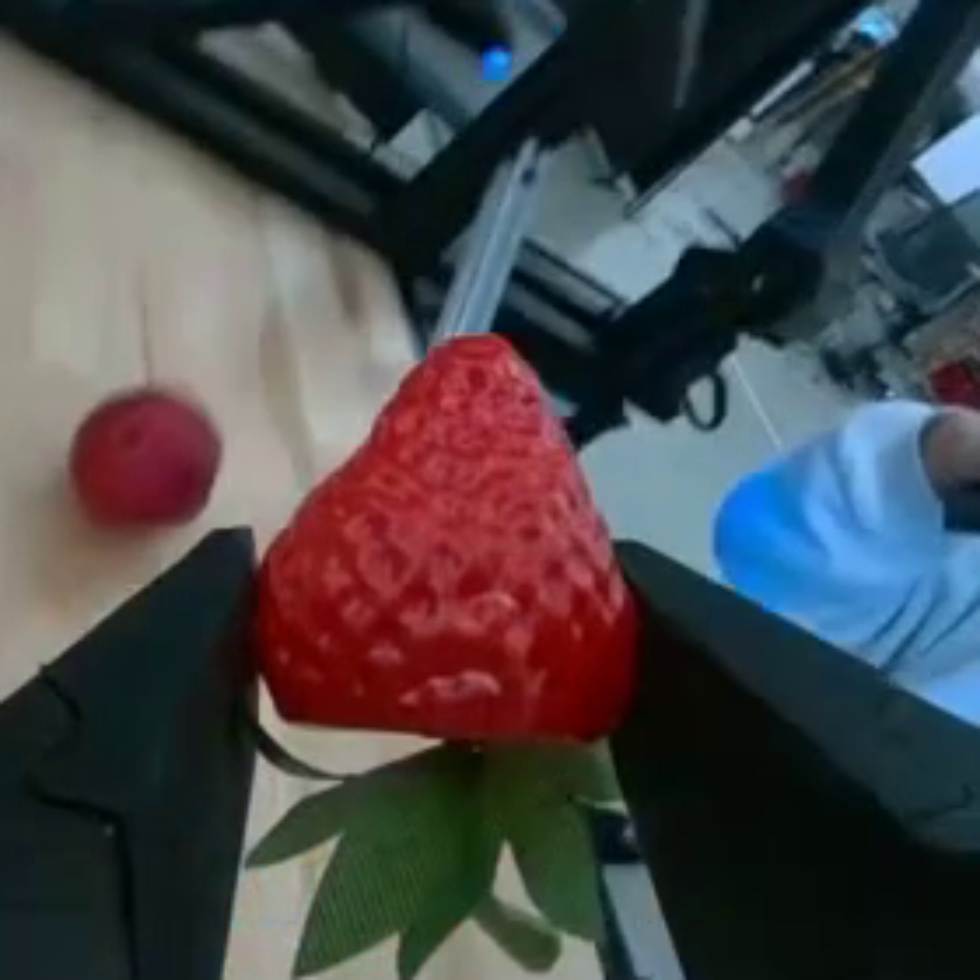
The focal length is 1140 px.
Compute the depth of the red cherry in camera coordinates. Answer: Approximately 34.6cm.
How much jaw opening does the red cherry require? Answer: About 4.5cm.
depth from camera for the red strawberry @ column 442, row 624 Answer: Around 8.4cm.
